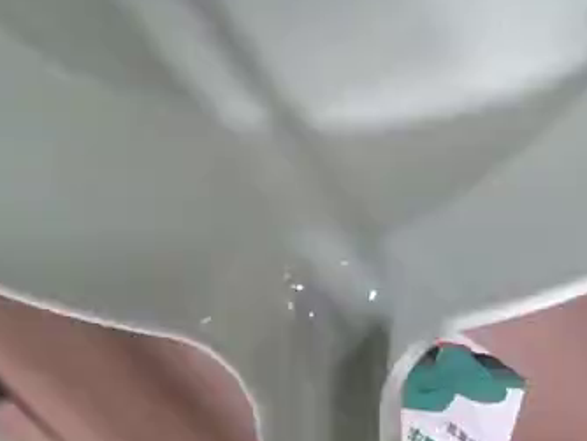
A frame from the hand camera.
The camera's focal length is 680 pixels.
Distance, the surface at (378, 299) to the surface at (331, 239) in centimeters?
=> 1.9 centimeters
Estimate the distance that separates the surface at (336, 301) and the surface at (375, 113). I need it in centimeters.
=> 4.7 centimeters
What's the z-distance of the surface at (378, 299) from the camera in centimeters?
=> 14.1 centimeters
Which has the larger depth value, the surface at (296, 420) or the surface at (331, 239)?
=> the surface at (331, 239)
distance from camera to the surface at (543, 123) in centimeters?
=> 14.5 centimeters
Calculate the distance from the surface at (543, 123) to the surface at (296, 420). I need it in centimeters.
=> 8.2 centimeters
